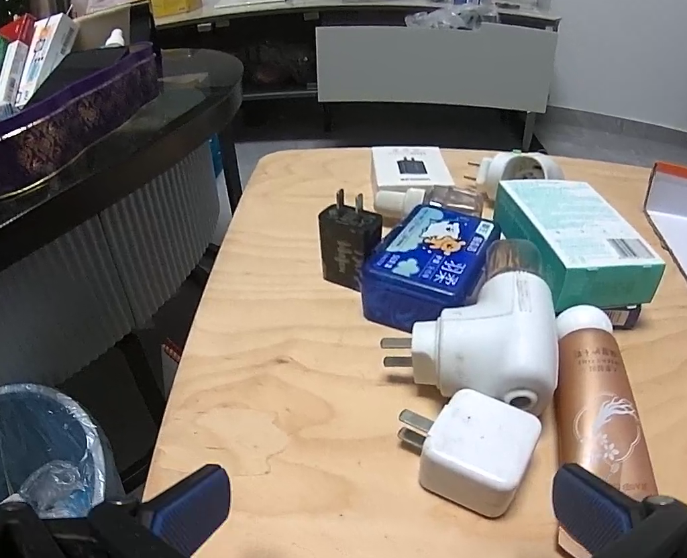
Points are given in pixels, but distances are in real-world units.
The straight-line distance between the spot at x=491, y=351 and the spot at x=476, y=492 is 5.3 centimetres.
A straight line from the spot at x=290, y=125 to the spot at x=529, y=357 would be 156.6 centimetres long.
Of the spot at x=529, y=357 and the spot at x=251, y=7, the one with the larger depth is the spot at x=251, y=7.
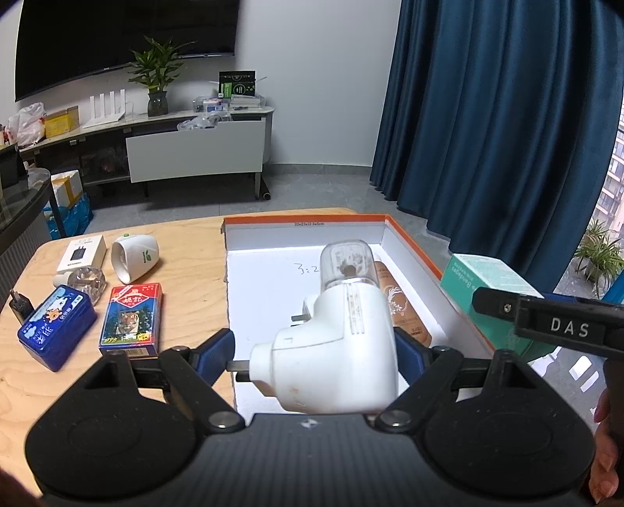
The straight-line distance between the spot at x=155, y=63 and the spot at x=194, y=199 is 72.8 centimetres.
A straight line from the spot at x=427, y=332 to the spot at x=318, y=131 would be 164.2 centimetres long.
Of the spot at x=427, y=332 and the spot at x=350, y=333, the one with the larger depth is the spot at x=427, y=332.
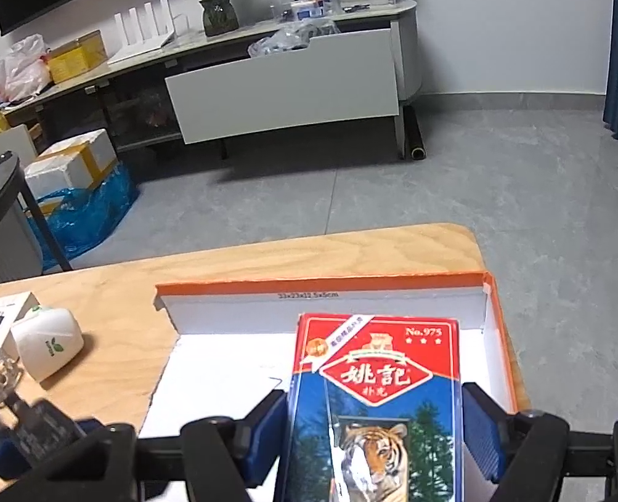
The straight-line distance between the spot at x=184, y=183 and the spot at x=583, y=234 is 120.2 centimetres.
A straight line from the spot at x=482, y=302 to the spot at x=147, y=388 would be 23.6 centimetres long.
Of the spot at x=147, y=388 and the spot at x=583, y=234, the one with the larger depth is the spot at x=583, y=234.
